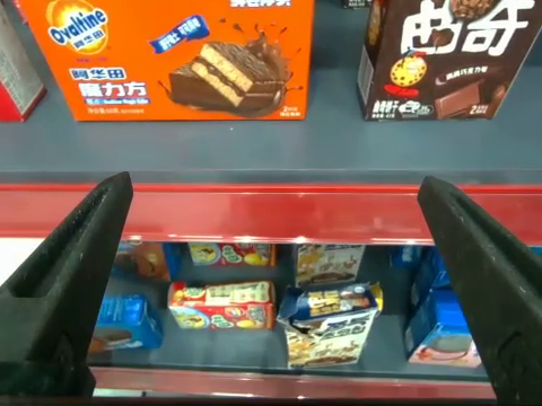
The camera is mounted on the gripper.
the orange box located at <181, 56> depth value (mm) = 230
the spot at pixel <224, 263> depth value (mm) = 601
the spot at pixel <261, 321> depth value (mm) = 528
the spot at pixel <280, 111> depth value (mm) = 262
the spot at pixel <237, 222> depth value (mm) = 236
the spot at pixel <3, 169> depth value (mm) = 234
